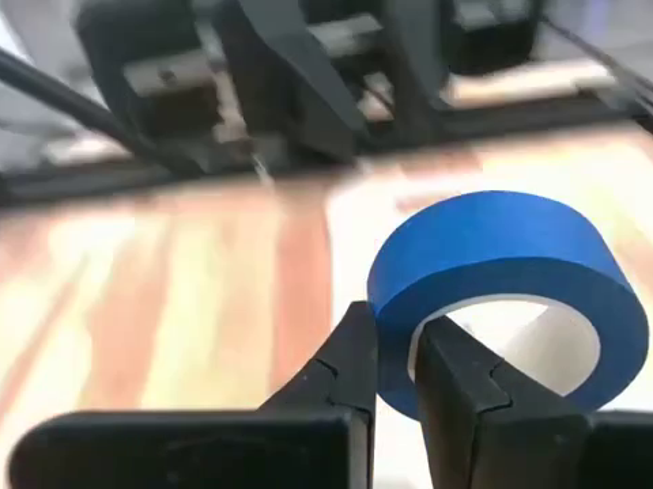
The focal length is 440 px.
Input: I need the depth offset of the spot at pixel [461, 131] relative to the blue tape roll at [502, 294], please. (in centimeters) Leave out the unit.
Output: 40.9
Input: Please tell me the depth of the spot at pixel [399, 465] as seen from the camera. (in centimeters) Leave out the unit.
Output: 24.3
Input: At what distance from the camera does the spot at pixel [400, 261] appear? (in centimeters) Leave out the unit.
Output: 9.9
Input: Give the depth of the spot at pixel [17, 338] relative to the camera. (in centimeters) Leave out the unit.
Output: 37.0
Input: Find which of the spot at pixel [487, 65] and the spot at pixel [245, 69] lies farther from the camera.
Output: spot at pixel [487, 65]
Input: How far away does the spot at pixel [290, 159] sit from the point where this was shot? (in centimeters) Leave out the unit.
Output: 49.8
